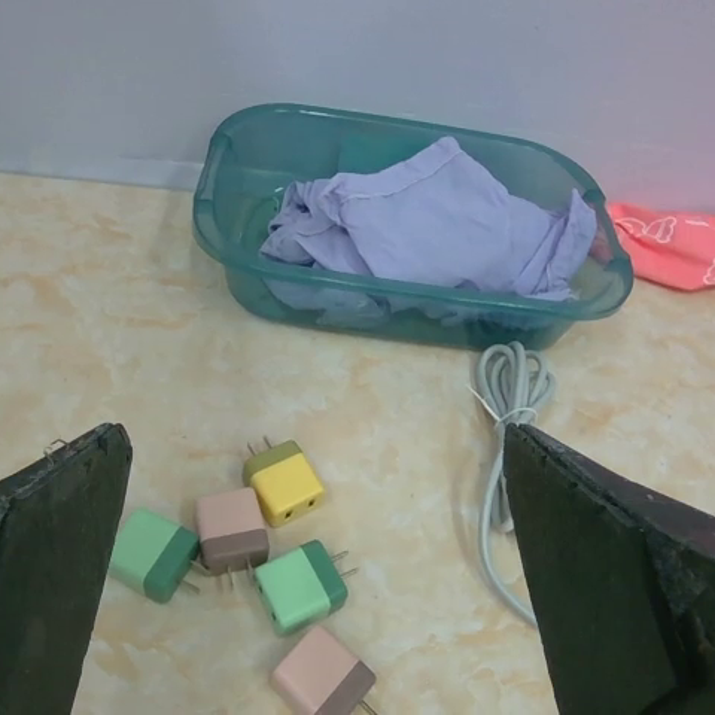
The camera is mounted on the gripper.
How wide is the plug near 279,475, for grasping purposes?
Close to 4.1 centimeters.
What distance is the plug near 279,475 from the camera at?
The camera is 42.9 centimeters from the plug near 279,475.
